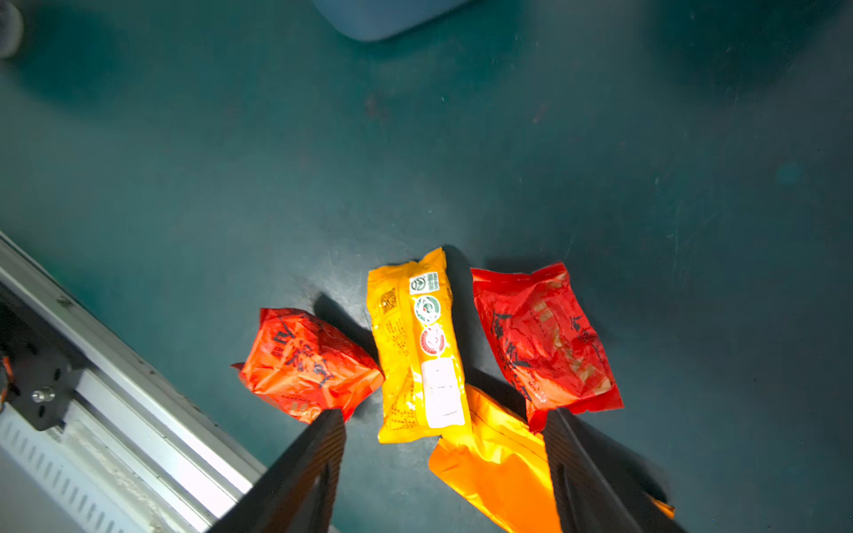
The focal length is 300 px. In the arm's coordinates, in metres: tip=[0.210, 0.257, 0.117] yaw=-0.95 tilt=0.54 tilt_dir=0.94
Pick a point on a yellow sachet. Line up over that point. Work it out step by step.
Yellow sachet: pixel (417, 345)
Going straight down, the gripper lands at: (462, 368)
Offset right in the picture: about -0.025 m
Offset up in the picture: about 0.011 m
Picture right, in the arm's axes = (cos(yaw), sin(yaw)) = (cos(-0.95), sin(-0.95)) = (0.582, -0.813)
Picture up, in the arm's axes = (-sin(yaw), cos(yaw)) = (0.813, 0.582)
Move = offset right * picture right + offset up * picture up = -0.025 * (0.582, -0.813) + 0.011 * (0.813, 0.582) = (-0.006, 0.027) m
Goal = tip + move = (0.210, 0.257) + (-0.006, 0.027) = (0.204, 0.284) m
Distance to move = sqrt((-0.006)^2 + 0.027^2) = 0.028 m
Lined up to begin with (within 0.02 m)? 0.028 >= 0.02, so no
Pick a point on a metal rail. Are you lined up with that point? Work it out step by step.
Metal rail: pixel (115, 369)
Going straight down, the gripper lands at: (462, 368)
Offset right in the picture: about -0.288 m
Offset up in the picture: about -0.025 m
Picture right, in the arm's axes = (cos(yaw), sin(yaw)) = (cos(-0.95), sin(-0.95)) = (0.582, -0.813)
Picture up, in the arm's axes = (-sin(yaw), cos(yaw)) = (0.813, 0.582)
Move = offset right * picture right + offset up * picture up = -0.288 * (0.582, -0.813) + (-0.025) * (0.813, 0.582) = (-0.188, 0.220) m
Goal = tip + move = (0.210, 0.257) + (-0.188, 0.220) = (0.022, 0.477) m
Distance to move = sqrt((-0.188)^2 + 0.220^2) = 0.289 m
Lined up (within 0.02 m)? 0.289 >= 0.02, so no
